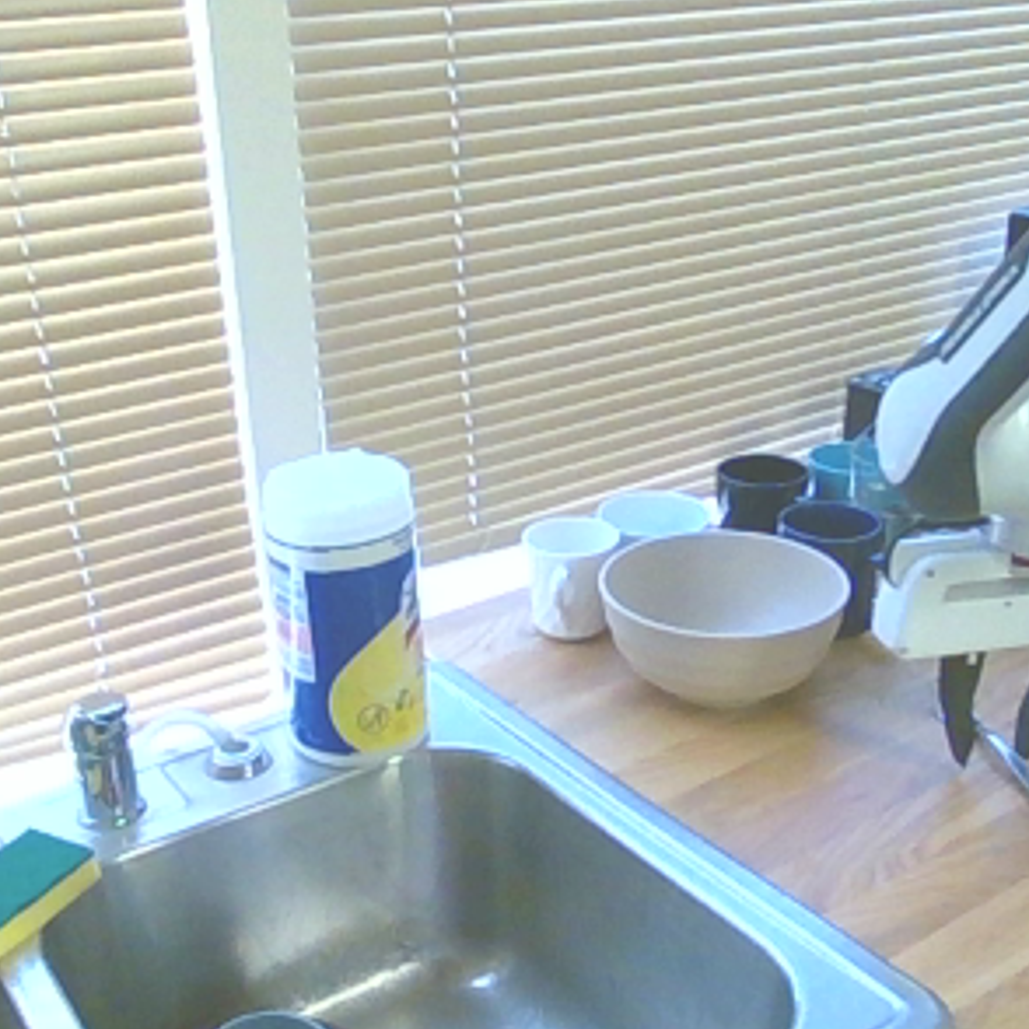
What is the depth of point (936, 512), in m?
0.77
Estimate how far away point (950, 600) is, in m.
0.89
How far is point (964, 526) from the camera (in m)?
0.88
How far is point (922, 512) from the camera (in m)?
0.78
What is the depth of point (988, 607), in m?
0.90
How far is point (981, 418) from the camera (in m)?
0.71
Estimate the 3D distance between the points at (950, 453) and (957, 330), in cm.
6.7
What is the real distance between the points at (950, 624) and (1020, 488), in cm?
16.8
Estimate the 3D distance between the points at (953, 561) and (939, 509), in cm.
12.7
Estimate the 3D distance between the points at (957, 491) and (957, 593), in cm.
15.8
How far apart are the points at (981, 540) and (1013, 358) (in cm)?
25.1
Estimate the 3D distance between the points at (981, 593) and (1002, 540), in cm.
4.1
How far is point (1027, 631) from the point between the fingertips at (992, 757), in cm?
11.1
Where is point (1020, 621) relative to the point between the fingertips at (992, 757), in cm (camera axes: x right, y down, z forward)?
-0.9, -10.0, -6.6
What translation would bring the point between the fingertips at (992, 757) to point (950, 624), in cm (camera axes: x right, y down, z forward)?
-5.9, -9.8, -7.5
